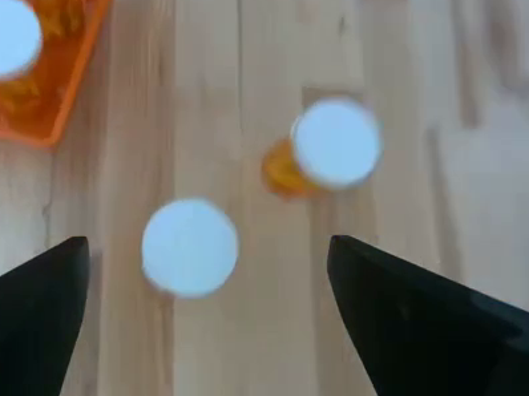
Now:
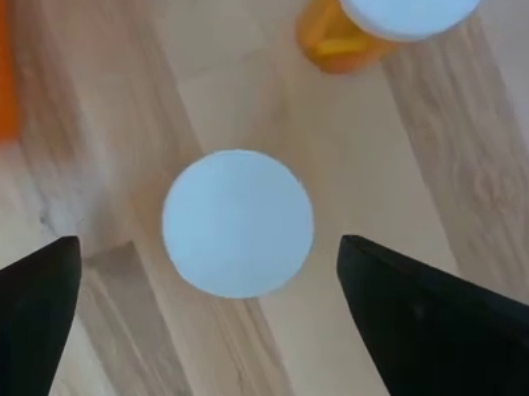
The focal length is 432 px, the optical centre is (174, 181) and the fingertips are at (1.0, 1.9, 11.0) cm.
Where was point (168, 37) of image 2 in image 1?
[181, 128]
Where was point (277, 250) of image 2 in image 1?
[211, 267]
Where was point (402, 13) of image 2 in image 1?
[322, 168]
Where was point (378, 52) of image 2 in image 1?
[307, 191]
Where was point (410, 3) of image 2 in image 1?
[328, 164]
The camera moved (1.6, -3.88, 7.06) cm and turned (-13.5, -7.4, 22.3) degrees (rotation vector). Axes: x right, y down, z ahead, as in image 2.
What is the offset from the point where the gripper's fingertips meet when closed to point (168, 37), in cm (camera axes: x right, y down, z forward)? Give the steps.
Match in image 1: (181, 128)
Lens distortion: small
Corrected for the turn = (181, 128) rotated by (13.5, 7.4, -22.3) degrees = (195, 11)
Parallax in x = 195 - 168 = 27 px
Pixels from centre = 195 - 174 = 21 px
Depth = (focal length × move right - pixels from centre × move ahead) / parallax = (432 × 1.6 - 21 × 7.06) / 27 = (691.2 - 148.26) / 27 = 542.94 / 27 = 20.1 cm
Right of the camera = (x - centre x) × depth / focal length = (168 - 174) × 20.1 / 432 = -0.3 cm
Down from the camera = (y - centre y) × depth / focal length = (37 - 181) × 20.1 / 432 = -6.7 cm
From the fingertips = (right, down, depth) - fingertips = (-0.3, -6.7, 20.1) - (1.0, 1.9, 11.0) = (-1.3, -8.6, 9.1) cm
Between the fingers? no
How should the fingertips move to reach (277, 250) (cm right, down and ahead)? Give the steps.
Match in image 1: (211, 267)
Lens distortion: small
Corrected for the turn = (211, 267) rotated by (13.5, 7.4, -22.3) degrees = (277, 136)
Parallax in y = 136 - 250 = -114 px
Pixels from centre = 136 - 181 = -45 px
Depth = (focal length × move down - pixels from centre × move ahead) / parallax = (432 × (-3.88) - (-45) × 7.06) / (-114) = (-1676.16 - (-317.7)) / (-114) = -1358.46 / (-114) = 11.9 cm
Right of the camera = (x - centre x) × depth / focal length = (277 - 174) × 11.9 / 432 = 2.8 cm
Down from the camera = (y - centre y) × depth / focal length = (250 - 181) × 11.9 / 432 = 1.9 cm
From the fingertips = (right, down, depth) - fingertips = (2.8, 1.9, 11.9) - (1.0, 1.9, 11.0) = (1.8, 0.0, 0.9) cm
Between the fingers? maybe
